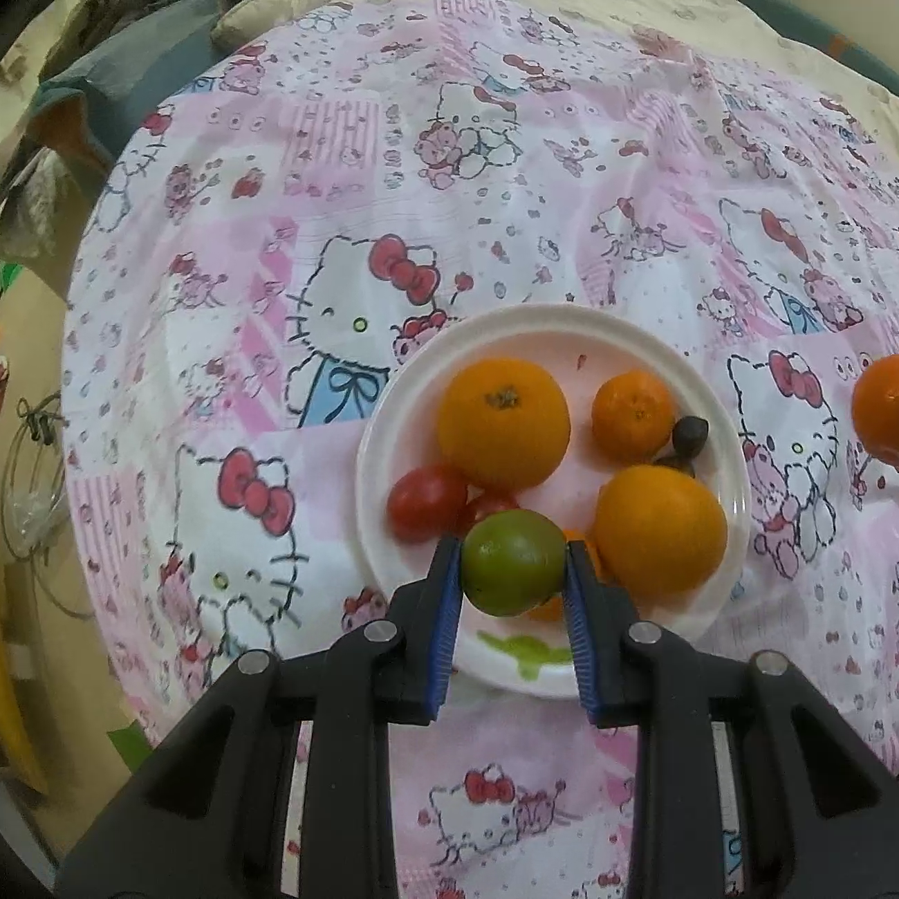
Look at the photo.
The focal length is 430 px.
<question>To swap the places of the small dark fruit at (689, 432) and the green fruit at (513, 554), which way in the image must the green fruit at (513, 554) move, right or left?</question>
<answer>right</answer>
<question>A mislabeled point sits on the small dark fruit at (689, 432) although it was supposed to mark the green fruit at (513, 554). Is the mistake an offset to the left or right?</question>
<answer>right</answer>
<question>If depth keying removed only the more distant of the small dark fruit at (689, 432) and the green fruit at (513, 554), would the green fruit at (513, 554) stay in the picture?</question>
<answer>yes</answer>
